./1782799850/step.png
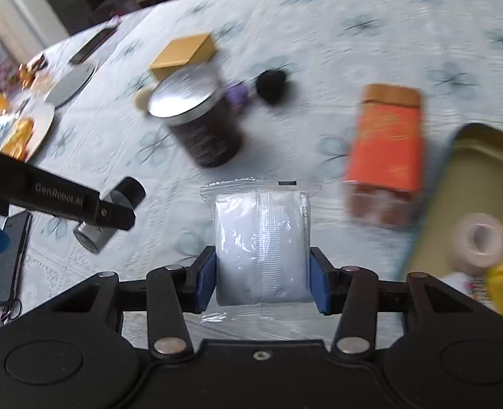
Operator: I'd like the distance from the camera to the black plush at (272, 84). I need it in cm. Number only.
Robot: 35.0
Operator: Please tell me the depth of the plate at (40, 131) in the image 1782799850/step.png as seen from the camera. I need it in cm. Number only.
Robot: 53.6
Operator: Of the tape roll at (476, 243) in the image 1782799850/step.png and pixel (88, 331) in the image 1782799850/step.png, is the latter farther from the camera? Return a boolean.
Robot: False
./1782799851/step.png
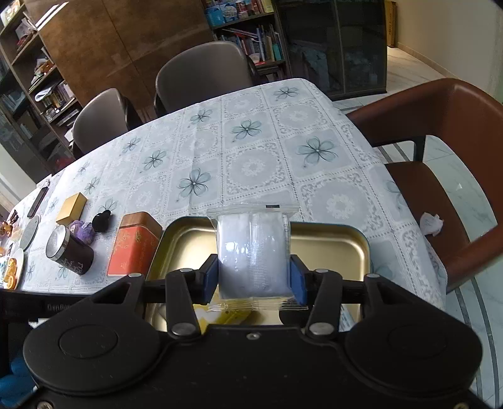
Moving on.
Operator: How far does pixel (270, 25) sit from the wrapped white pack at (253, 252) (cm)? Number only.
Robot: 176.6
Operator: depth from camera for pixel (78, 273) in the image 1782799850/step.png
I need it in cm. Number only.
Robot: 33.6
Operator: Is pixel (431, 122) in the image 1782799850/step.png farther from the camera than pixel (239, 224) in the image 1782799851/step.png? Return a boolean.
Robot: True
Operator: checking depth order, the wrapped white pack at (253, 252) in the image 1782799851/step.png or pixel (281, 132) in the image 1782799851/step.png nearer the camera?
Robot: wrapped white pack at (253, 252) in the image 1782799851/step.png
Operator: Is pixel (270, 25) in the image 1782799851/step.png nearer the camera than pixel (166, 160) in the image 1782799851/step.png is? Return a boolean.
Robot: False
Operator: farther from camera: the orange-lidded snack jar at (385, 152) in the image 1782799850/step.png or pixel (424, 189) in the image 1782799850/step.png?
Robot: pixel (424, 189) in the image 1782799850/step.png
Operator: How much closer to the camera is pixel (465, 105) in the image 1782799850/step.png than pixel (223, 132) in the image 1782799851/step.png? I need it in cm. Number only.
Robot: 24.9
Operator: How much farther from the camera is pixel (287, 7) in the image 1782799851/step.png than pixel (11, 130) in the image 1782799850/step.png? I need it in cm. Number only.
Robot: 54.1
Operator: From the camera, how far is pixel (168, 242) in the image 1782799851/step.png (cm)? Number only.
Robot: 36.0
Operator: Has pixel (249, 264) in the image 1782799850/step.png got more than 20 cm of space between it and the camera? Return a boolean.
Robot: False
